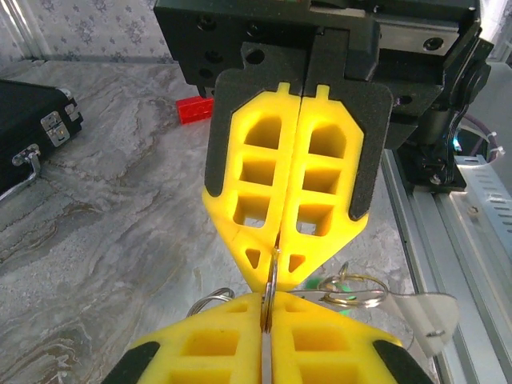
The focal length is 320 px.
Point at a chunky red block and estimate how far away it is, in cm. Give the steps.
Pixel: (196, 108)
Opposite edges: (193, 97), (198, 120)
Apparent size = sqrt((198 - 193)**2 + (120 - 97)**2) = 24 px
Actual size ~ 3.4 cm
Depth = focal length * actual size / apparent size = 320 * 3.4 / 24 = 45.3 cm
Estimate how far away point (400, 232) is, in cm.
32.8
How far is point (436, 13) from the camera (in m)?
0.099
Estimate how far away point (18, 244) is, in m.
0.319
